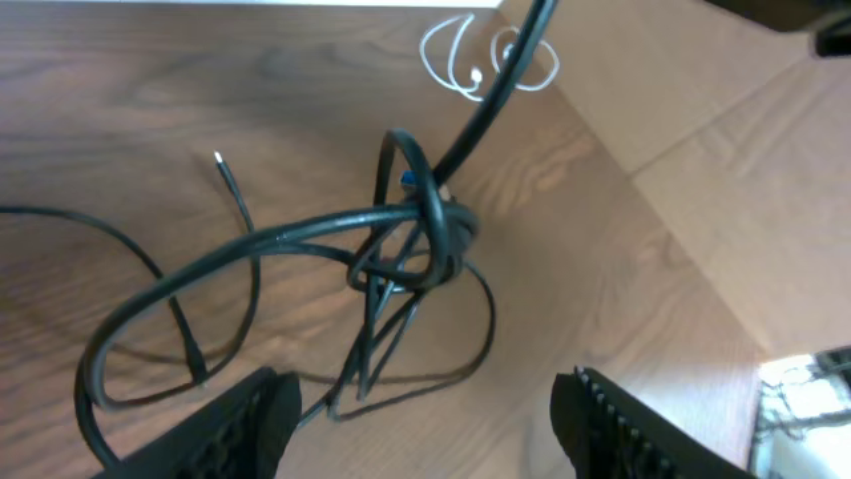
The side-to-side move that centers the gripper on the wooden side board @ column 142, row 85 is 242 millimetres to the left.
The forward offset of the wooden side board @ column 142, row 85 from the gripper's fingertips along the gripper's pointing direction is 311 millimetres.
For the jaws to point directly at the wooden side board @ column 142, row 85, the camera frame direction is up.
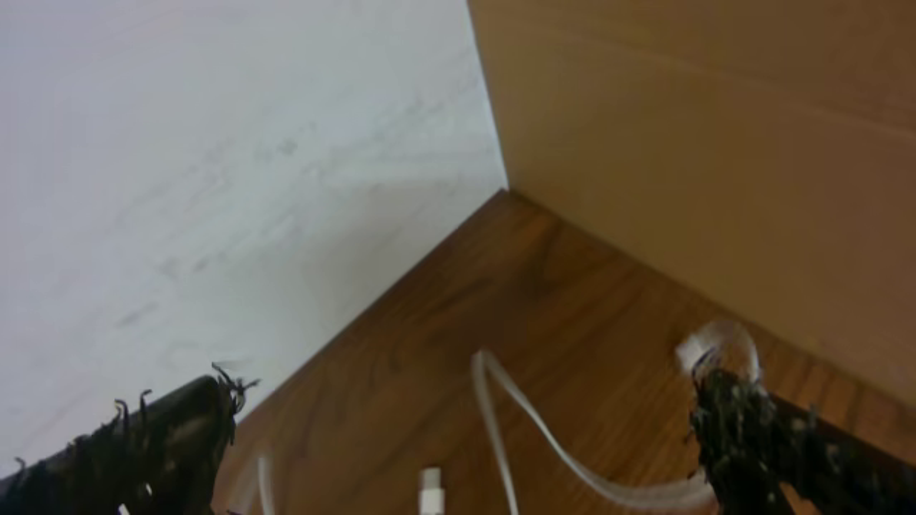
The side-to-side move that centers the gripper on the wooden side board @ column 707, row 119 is 127 millimetres to the right.
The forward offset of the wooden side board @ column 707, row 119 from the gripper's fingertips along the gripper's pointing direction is 170 millimetres.
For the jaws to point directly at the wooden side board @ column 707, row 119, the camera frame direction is up.
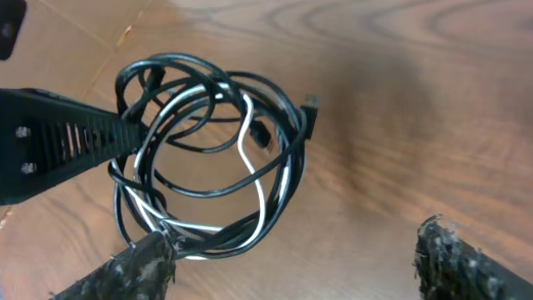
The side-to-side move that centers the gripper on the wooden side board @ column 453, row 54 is 189 millimetres to the right.
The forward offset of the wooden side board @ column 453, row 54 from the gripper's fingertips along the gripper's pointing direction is 312 millimetres.
